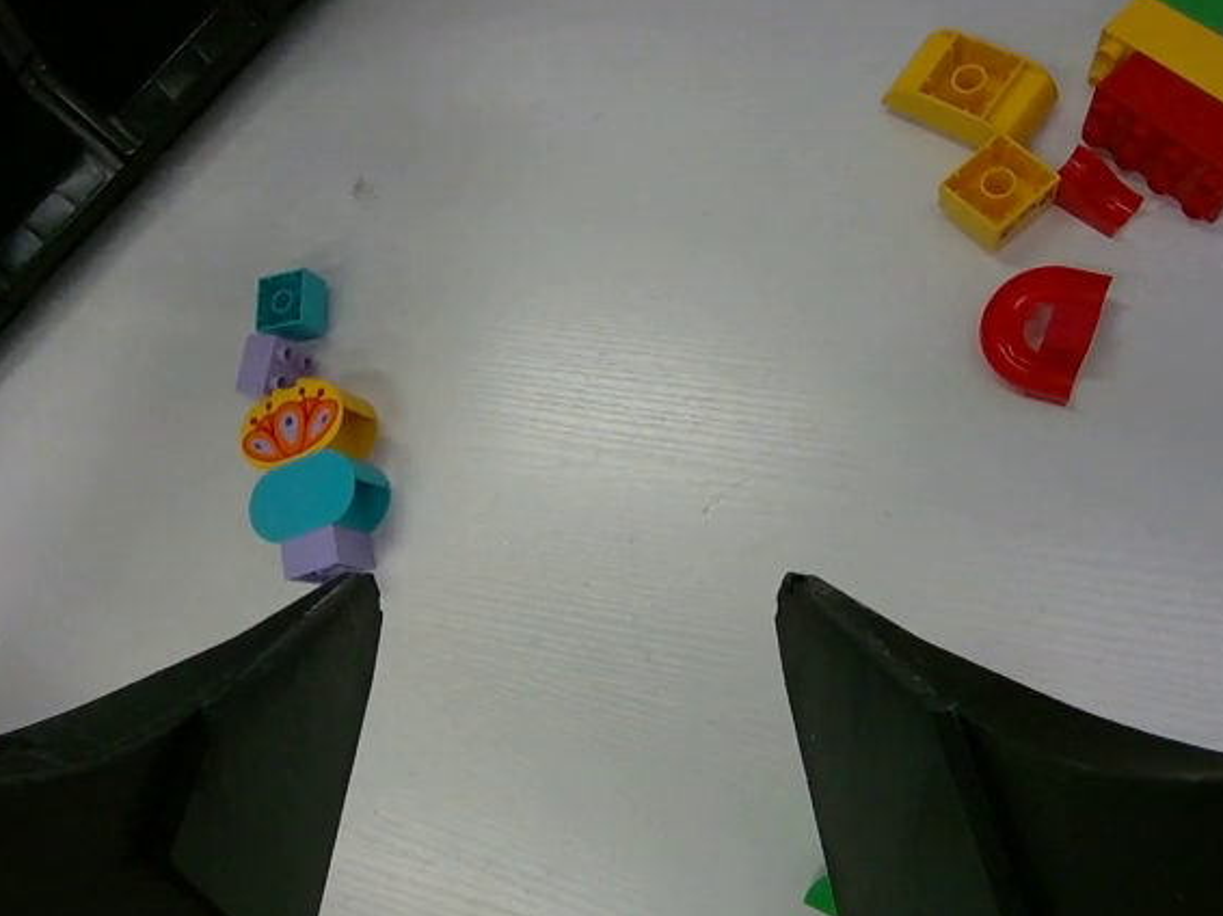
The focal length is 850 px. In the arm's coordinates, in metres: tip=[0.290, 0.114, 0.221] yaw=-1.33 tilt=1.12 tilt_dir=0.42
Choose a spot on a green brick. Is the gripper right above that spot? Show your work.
Green brick: at (1217, 1)
Where the gripper would land: (768, 636)
Gap right in the picture ≈ 0.182 m
Gap up in the picture ≈ 0.224 m
Picture right, in the arm's axes = (cos(yaw), sin(yaw)) = (cos(-1.33), sin(-1.33)) = (0.238, -0.971)
Picture up, in the arm's axes = (-sin(yaw), cos(yaw)) = (0.971, 0.238)
Move = gap right * picture right + gap up * picture up = 0.182 * (0.238, -0.971) + 0.224 * (0.971, 0.238) = (0.261, -0.123) m
New position = tip + move = (0.290, 0.114) + (0.261, -0.123) = (0.551, -0.009) m
Distance to move = sqrt(0.261^2 + (-0.123)^2) = 0.289 m
Lined up (within 0.02 m)? 0.289 >= 0.02, so no
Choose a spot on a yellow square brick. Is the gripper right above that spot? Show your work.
Yellow square brick: at (1001, 189)
Where the gripper would land: (768, 636)
Gap right in the picture ≈ 0.106 m
Gap up in the picture ≈ 0.174 m
Picture right, in the arm's axes = (cos(yaw), sin(yaw)) = (cos(-1.33), sin(-1.33)) = (0.238, -0.971)
Picture up, in the arm's axes = (-sin(yaw), cos(yaw)) = (0.971, 0.238)
Move = gap right * picture right + gap up * picture up = 0.106 * (0.238, -0.971) + 0.174 * (0.971, 0.238) = (0.194, -0.062) m
New position = tip + move = (0.290, 0.114) + (0.194, -0.062) = (0.484, 0.052) m
Distance to move = sqrt(0.194^2 + (-0.062)^2) = 0.204 m
Lined up (within 0.02 m)? 0.204 >= 0.02, so no
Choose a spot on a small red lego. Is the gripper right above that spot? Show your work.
Small red lego: at (1198, 152)
Where the gripper would land: (768, 636)
Gap right in the picture ≈ 0.167 m
Gap up in the picture ≈ 0.165 m
Picture right, in the arm's axes = (cos(yaw), sin(yaw)) = (cos(-1.33), sin(-1.33)) = (0.238, -0.971)
Picture up, in the arm's axes = (-sin(yaw), cos(yaw)) = (0.971, 0.238)
Move = gap right * picture right + gap up * picture up = 0.167 * (0.238, -0.971) + 0.165 * (0.971, 0.238) = (0.200, -0.123) m
New position = tip + move = (0.290, 0.114) + (0.200, -0.123) = (0.490, -0.009) m
Distance to move = sqrt(0.200^2 + (-0.123)^2) = 0.235 m
Lined up (within 0.02 m)? 0.235 >= 0.02, so no
